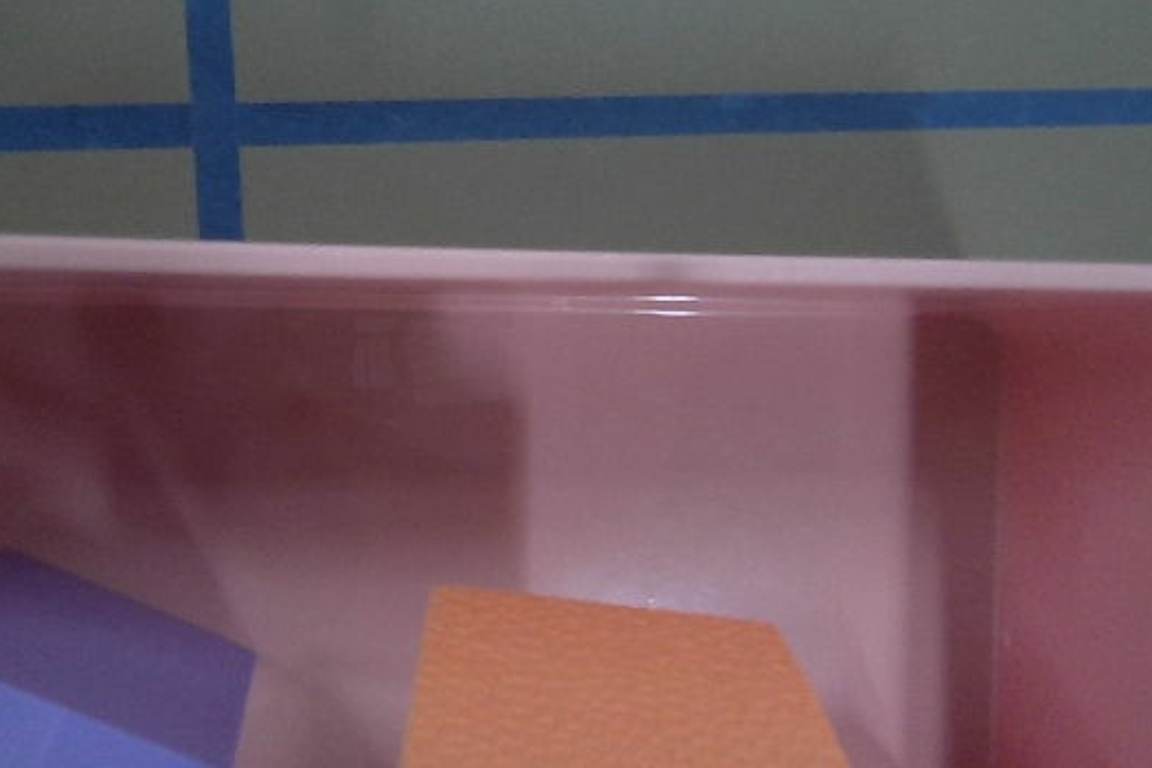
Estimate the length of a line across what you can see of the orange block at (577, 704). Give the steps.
Physical size ≈ 5.2 cm
Edges: (411, 704), (819, 704)
Apparent size = 819 − 411 = 408 px
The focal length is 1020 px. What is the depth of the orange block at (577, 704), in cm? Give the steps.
Distance from the camera = focal length × physical size / apparent size = 1020 × 5.2 / 408 = 13.0 cm
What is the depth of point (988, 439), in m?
0.272
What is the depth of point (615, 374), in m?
0.252
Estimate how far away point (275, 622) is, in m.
0.237
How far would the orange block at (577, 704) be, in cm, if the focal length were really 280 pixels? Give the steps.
Distance from the camera = focal length × physical size / apparent size = 280 × 5.2 / 408 = 3.6 cm
